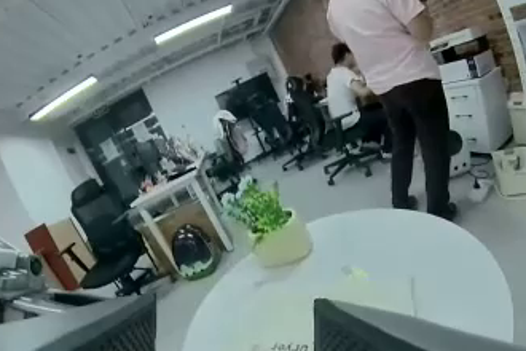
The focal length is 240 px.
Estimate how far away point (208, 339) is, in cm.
35.5
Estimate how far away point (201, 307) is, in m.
0.454
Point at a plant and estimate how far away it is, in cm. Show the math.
Pixel: (255, 206)
Endpoints: (240, 187), (279, 227)
Size in the image = sqrt((279 - 240)**2 + (227 - 187)**2) = 56 px
Physical size ~ 10.3 cm
Distance = focal length * physical size / size in the image = 240 * 10.3 / 56 = 44.1 cm
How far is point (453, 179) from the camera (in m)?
1.268
